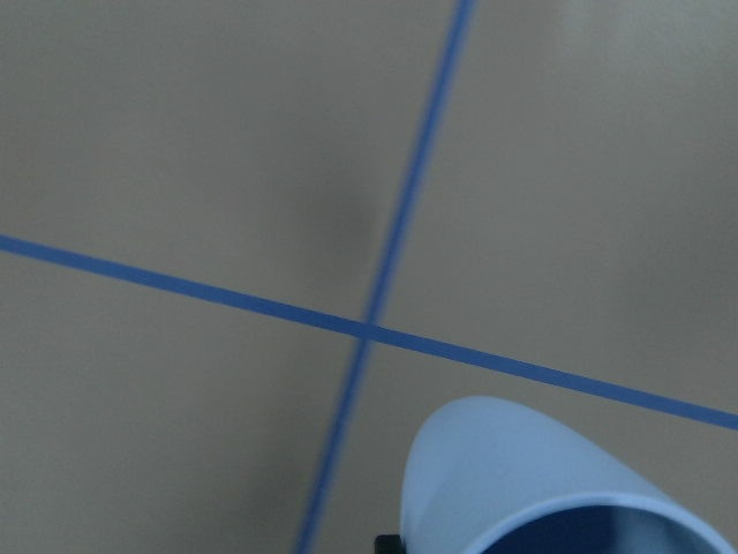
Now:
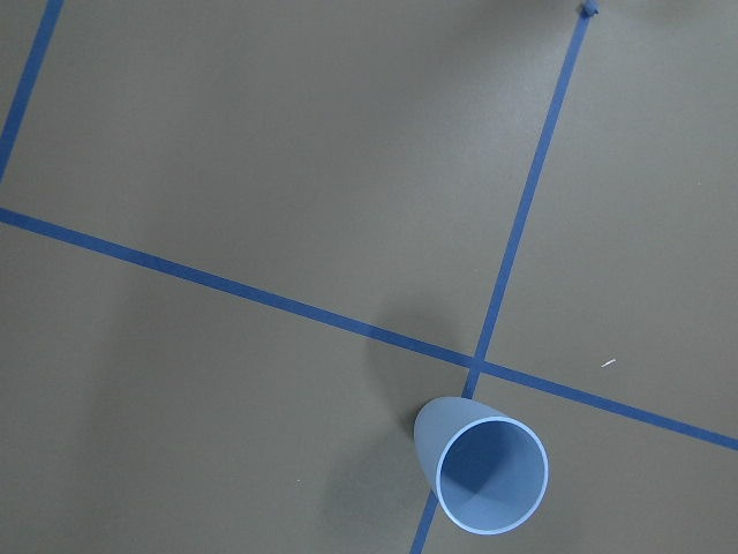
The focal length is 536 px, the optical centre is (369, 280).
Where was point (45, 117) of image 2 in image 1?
[429, 223]
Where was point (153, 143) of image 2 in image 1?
[548, 240]
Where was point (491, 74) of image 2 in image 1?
out of view
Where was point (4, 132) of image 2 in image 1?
[386, 245]
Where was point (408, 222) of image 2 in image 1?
out of view
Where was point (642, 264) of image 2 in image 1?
out of view
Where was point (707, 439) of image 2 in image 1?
out of view
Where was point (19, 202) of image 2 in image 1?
[407, 322]
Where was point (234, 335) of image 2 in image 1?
[644, 453]
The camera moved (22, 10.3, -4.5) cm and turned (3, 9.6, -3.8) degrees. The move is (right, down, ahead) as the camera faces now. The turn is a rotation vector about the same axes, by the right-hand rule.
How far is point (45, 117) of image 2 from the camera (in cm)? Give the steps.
Same point in image 1: (429, 223)
Lens distortion: small
Without the rotation = (429, 223) rotated by (-3, -9.6, 3.8) degrees = (342, 253)
Shift in x = 342 − 45 = 297 px
Pixels from centre = 342 − 369 = -27 px
Depth = (focal length × move right − pixels from centre × move ahead) / shift = (536 × 22 − (-27) × (-4.5)) / 297 = (11792 − 121.5) / 297 = 11670.5 / 297 = 39.3 cm
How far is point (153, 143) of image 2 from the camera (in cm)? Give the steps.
Same point in image 1: (548, 240)
Lens distortion: small
Without the rotation = (548, 240) rotated by (-3, -9.6, 3.8) degrees = (454, 278)
Shift in x = 454 − 153 = 301 px
Pixels from centre = 454 − 369 = 85 px
Depth = (focal length × move right − pixels from centre × move ahead) / shift = (536 × 22 − 85 × (-4.5)) / 301 = (11792 − (-382.5)) / 301 = 12174.5 / 301 = 40.4 cm
